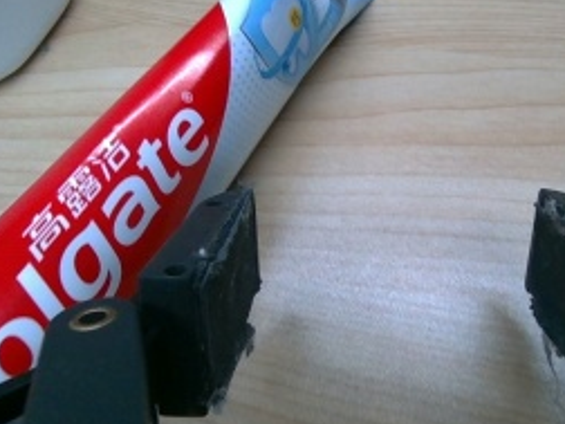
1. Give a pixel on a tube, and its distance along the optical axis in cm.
[119, 176], 9.8 centimeters
